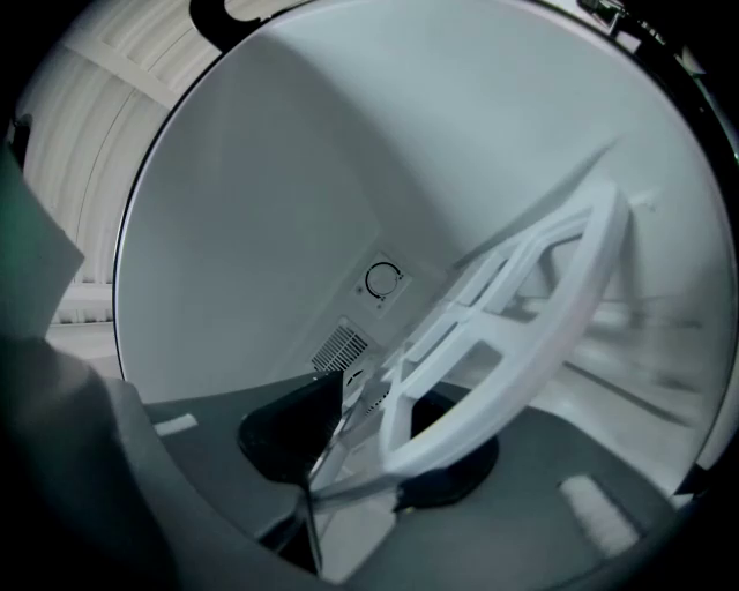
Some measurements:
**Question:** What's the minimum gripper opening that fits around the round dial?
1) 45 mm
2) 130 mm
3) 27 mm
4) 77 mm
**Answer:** 1

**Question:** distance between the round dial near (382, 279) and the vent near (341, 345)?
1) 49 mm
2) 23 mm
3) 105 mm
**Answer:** 3

